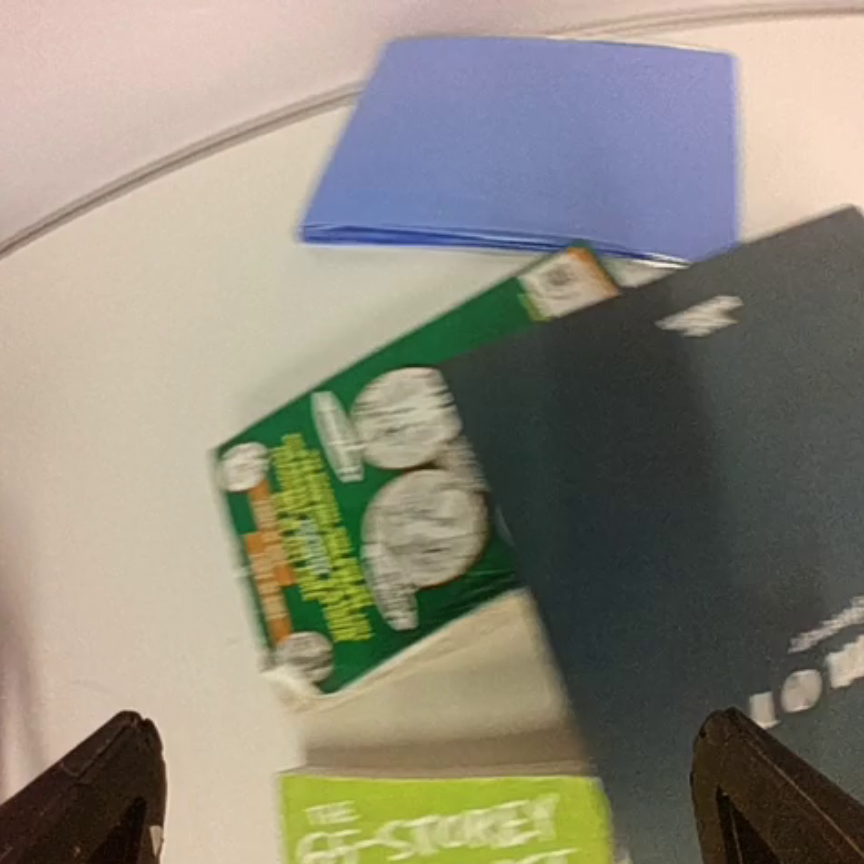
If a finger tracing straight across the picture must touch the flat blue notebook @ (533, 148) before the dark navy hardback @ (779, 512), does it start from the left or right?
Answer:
left
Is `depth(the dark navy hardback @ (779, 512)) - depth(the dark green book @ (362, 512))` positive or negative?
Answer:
negative
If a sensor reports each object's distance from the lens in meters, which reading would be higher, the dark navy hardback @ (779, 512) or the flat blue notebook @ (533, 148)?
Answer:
the flat blue notebook
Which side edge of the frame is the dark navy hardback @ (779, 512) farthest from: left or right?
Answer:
left
